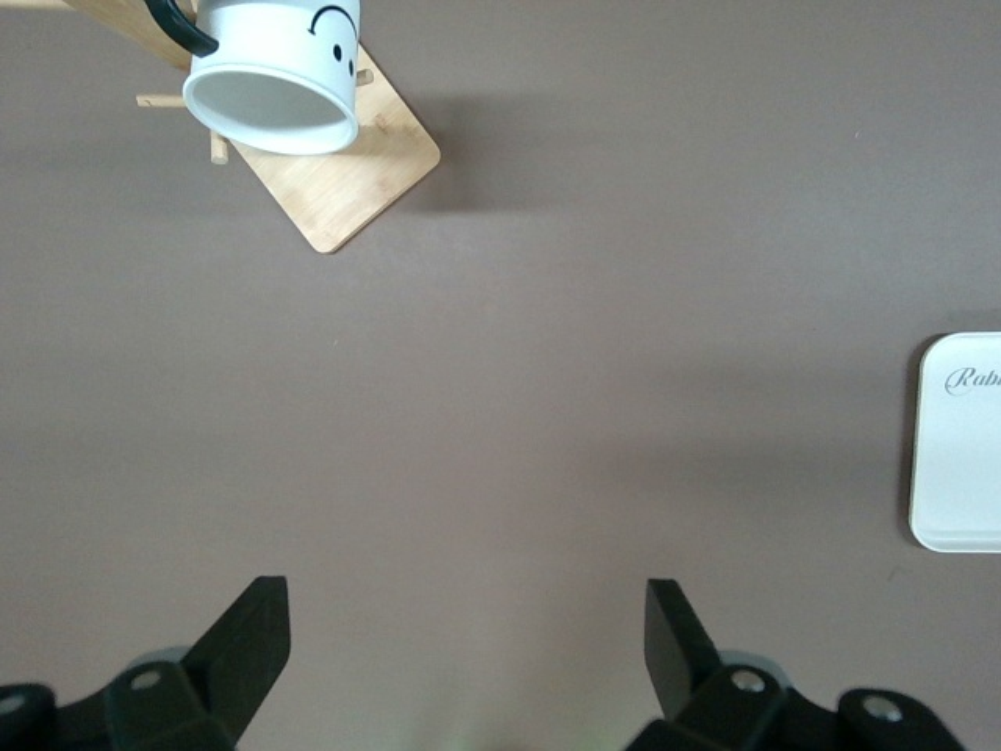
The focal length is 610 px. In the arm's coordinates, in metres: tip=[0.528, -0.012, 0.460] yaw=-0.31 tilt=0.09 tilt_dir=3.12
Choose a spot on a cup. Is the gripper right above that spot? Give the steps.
Cup: pixel (269, 85)
Where the gripper would land: (534, 390)
Error right in the image ≈ -0.135 m
Error up in the image ≈ 0.211 m
Image right, in the arm's axes = (cos(yaw), sin(yaw)) = (cos(-0.31), sin(-0.31)) = (0.952, -0.305)
Image up, in the arm's axes = (-sin(yaw), cos(yaw)) = (0.305, 0.952)
Move = error right × image right + error up × image up = -0.135 × (0.952, -0.305) + 0.211 × (0.305, 0.952) = (-0.064, 0.242) m
Goal = tip + move = (0.528, -0.012) + (-0.064, 0.242) = (0.464, 0.230) m
Distance to move = √((-0.064)² + 0.242²) = 0.250 m
Lined up (within 0.02 m)? 0.250 ≥ 0.02, so no
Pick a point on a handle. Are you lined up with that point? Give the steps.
Handle: pixel (185, 32)
Where the gripper would land: (534, 390)
Error right in the image ≈ -0.161 m
Error up in the image ≈ 0.226 m
Image right, in the arm's axes = (cos(yaw), sin(yaw)) = (cos(-0.31), sin(-0.31)) = (0.952, -0.305)
Image up, in the arm's axes = (-sin(yaw), cos(yaw)) = (0.305, 0.952)
Move = error right × image right + error up × image up = -0.161 × (0.952, -0.305) + 0.226 × (0.305, 0.952) = (-0.084, 0.264) m
Goal = tip + move = (0.528, -0.012) + (-0.084, 0.264) = (0.444, 0.252) m
Distance to move = √((-0.084)² + 0.264²) = 0.277 m
Lined up (within 0.02 m)? 0.277 ≥ 0.02, so no
